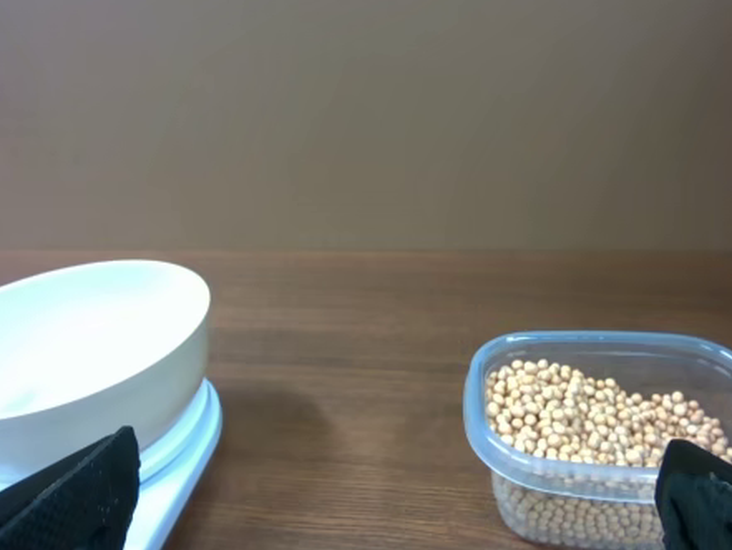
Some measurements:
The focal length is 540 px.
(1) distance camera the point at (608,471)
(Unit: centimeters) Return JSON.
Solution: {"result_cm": 23.0}
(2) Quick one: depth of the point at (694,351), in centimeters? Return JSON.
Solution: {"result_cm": 30.6}
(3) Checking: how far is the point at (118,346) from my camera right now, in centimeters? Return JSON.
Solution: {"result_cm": 39.4}
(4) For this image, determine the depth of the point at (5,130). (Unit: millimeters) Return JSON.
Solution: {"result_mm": 652}
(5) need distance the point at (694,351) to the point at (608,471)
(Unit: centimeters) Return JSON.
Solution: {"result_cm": 12.4}
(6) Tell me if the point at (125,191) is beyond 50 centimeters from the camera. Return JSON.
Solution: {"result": true}
